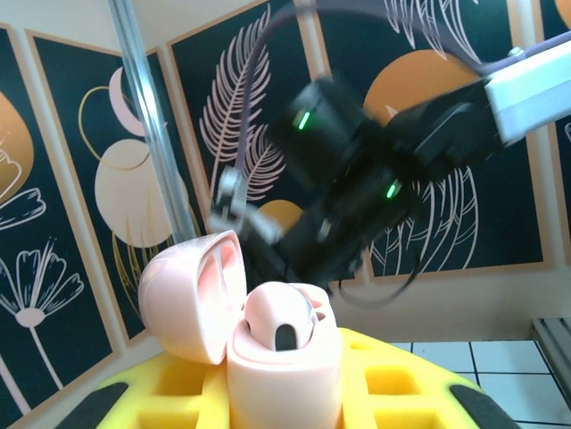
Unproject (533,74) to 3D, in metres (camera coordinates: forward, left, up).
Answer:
(0.262, -0.187, 0.106)

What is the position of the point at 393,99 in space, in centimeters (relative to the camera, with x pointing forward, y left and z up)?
(66.6, -20.9, 22.1)

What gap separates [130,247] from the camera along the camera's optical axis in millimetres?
768

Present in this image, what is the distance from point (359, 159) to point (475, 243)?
52.0 cm

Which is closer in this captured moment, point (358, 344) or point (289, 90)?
point (358, 344)

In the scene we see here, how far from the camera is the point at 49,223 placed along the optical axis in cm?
61.5

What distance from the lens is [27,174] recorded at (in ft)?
1.950

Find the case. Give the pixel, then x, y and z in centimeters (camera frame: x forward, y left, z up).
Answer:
[285, 375], at (5.6, 0.0, -2.5)

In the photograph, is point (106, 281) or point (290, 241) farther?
point (106, 281)

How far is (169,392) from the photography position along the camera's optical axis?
6.7cm

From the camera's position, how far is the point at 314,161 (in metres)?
0.255

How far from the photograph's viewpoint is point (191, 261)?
6.7cm

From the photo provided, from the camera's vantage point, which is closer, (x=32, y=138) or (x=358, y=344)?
(x=358, y=344)

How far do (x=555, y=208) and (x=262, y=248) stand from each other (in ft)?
1.976

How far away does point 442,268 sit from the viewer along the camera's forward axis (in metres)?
0.703

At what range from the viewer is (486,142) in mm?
251

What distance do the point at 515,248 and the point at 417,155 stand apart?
1.742ft

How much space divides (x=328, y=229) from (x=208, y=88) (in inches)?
25.65
